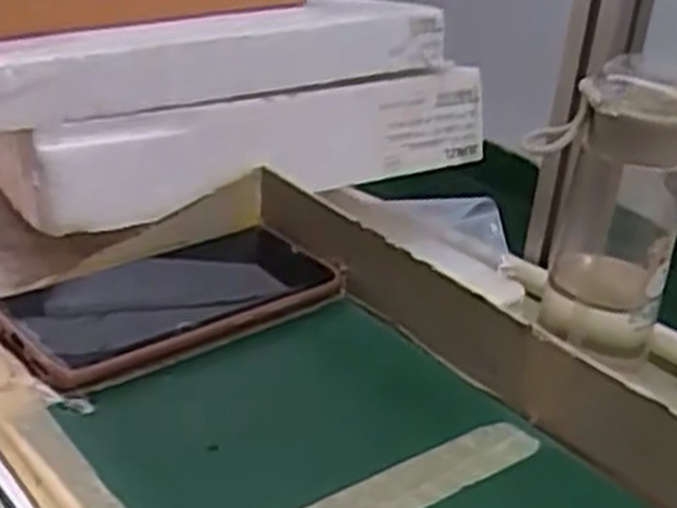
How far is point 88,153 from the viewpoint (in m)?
0.53

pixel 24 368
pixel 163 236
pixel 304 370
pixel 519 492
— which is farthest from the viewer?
pixel 163 236

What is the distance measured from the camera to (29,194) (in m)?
0.54

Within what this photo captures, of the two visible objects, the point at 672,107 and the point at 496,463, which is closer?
the point at 496,463

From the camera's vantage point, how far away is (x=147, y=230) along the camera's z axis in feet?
1.74

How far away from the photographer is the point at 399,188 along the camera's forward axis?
794 millimetres

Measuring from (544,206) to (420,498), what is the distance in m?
0.37

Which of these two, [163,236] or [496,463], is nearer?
[496,463]

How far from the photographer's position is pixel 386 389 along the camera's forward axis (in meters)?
0.47

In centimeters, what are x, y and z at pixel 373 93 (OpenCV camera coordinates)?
(2.1, -9.8, 58.6)

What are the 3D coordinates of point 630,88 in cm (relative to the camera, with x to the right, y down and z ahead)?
(16.8, -9.5, 55.3)

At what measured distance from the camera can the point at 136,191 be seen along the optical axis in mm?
568

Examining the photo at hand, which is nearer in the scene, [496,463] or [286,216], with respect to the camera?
[496,463]

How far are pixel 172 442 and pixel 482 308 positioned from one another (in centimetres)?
15.1

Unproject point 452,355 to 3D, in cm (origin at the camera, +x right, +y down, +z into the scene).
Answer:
(5.5, 4.9, 45.9)

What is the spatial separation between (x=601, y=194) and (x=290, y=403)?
0.26 m

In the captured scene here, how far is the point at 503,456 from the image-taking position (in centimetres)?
40.3

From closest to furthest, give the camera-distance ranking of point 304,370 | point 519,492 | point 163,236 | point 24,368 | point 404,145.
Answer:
point 519,492 → point 24,368 → point 304,370 → point 163,236 → point 404,145

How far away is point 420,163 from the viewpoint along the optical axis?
602mm

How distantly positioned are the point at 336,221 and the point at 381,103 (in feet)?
0.35

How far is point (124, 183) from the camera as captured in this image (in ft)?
1.83

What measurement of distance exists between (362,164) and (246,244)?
0.294ft

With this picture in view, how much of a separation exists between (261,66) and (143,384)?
8.07 inches
